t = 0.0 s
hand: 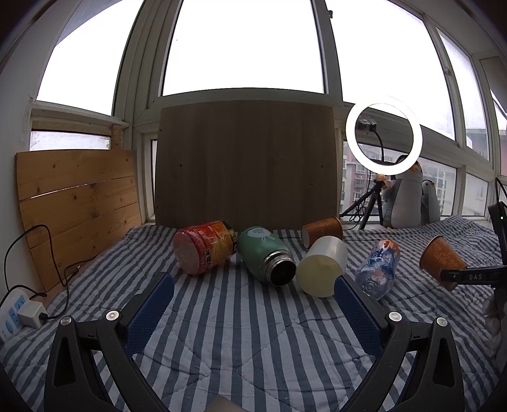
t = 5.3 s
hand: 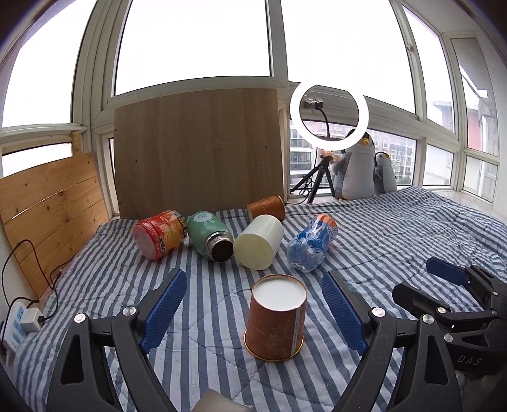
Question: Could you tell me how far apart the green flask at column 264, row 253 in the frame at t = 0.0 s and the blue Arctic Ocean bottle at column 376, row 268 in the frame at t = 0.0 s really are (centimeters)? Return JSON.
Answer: {"estimate_cm": 17.1}

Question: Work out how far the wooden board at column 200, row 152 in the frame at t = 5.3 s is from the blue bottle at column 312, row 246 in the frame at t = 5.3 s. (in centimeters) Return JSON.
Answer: {"estimate_cm": 42.7}

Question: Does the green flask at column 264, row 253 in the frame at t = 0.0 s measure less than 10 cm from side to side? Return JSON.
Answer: {"estimate": true}

